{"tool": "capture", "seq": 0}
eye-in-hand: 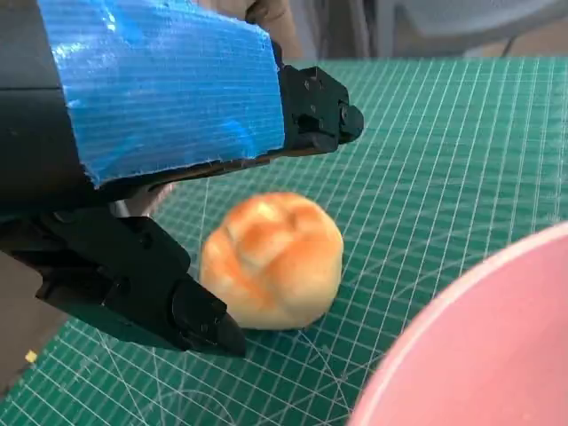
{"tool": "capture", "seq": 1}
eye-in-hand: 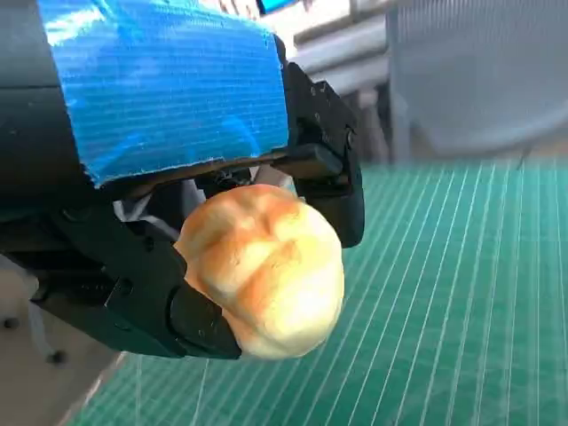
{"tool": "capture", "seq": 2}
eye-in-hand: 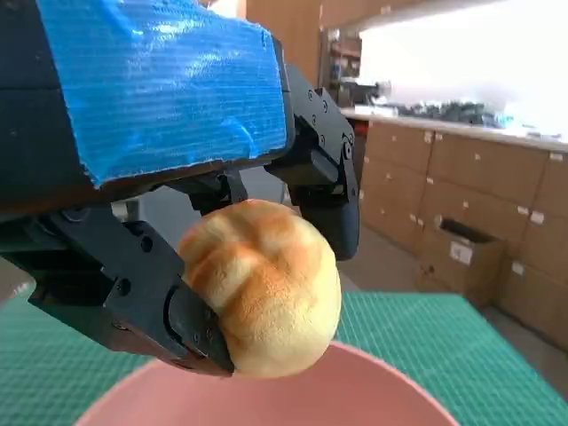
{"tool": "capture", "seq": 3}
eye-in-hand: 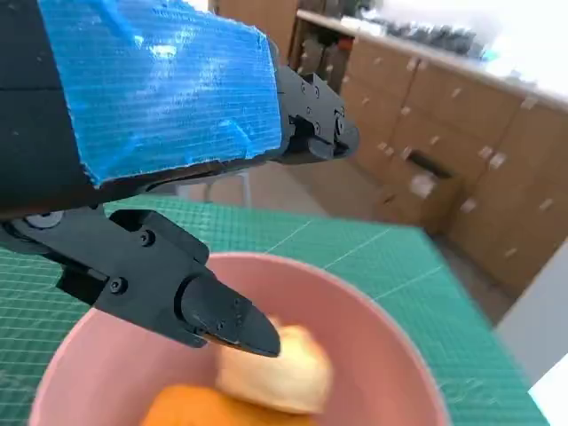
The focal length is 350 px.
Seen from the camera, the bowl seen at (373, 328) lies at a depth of 23.3 centimeters.
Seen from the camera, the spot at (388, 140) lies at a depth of 214.6 centimeters.
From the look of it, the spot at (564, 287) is 77.6 centimeters from the camera.
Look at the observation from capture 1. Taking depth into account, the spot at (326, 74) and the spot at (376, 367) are 84.1 centimeters apart.
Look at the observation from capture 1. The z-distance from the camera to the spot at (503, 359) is 15.9 centimeters.
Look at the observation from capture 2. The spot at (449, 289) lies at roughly 164.7 centimeters from the camera.
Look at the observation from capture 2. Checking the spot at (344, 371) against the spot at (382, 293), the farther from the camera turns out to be the spot at (382, 293).
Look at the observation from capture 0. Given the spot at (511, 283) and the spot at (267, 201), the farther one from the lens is the spot at (267, 201).
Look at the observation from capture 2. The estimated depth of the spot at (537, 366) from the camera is 130.8 centimeters.
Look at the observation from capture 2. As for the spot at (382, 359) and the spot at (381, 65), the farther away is the spot at (381, 65).
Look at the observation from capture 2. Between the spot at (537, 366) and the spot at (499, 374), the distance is 128.6 centimeters.
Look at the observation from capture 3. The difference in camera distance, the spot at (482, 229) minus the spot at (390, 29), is -78.7 centimeters.
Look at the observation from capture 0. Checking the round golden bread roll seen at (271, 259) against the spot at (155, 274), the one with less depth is the spot at (155, 274).
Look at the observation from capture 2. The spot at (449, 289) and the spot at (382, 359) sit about 147.8 centimeters from each other.
